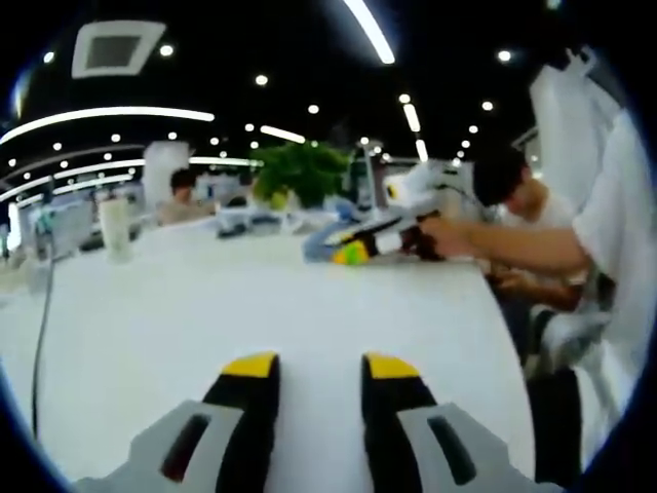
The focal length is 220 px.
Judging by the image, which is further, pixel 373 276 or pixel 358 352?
pixel 373 276

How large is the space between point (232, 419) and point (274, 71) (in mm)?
3864

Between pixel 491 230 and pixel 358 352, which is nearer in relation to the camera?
pixel 358 352

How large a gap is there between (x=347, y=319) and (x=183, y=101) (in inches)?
183.20

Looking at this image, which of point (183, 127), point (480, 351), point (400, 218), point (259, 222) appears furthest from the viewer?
point (183, 127)

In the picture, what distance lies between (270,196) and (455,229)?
0.52 metres

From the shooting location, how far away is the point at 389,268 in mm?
303

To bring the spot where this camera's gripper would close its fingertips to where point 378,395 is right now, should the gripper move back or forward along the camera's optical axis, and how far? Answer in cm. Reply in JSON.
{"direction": "back", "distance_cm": 4.9}

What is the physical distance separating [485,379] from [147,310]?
296 millimetres

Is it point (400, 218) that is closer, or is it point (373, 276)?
point (373, 276)

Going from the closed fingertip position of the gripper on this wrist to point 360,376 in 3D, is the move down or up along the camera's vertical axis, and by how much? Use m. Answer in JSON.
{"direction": "down", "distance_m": 0.020}

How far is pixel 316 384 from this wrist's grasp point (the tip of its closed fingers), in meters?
0.03

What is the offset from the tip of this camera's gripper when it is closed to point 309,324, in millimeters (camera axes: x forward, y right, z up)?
(48, -12, -6)

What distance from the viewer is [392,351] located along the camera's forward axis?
0.14 metres

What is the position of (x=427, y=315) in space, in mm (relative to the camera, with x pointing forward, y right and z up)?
(178, 91, -55)

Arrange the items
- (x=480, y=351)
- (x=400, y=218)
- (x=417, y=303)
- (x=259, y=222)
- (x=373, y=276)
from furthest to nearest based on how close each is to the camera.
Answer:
(x=259, y=222)
(x=400, y=218)
(x=373, y=276)
(x=417, y=303)
(x=480, y=351)

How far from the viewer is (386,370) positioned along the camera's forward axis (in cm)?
9.1

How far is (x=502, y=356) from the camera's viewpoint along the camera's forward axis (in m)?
0.11

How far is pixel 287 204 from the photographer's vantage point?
24.06 inches

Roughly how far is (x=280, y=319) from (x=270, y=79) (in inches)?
156.03

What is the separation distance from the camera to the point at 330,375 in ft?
0.38

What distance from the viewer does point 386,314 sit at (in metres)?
0.18

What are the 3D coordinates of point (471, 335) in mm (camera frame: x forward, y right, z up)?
(141, 118, -66)

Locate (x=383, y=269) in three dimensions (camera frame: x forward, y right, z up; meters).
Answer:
(0.300, 0.079, -0.020)

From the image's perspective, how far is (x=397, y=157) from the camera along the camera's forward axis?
4979mm

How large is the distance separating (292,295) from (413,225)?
196mm

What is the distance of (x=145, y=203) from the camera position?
376.1 centimetres
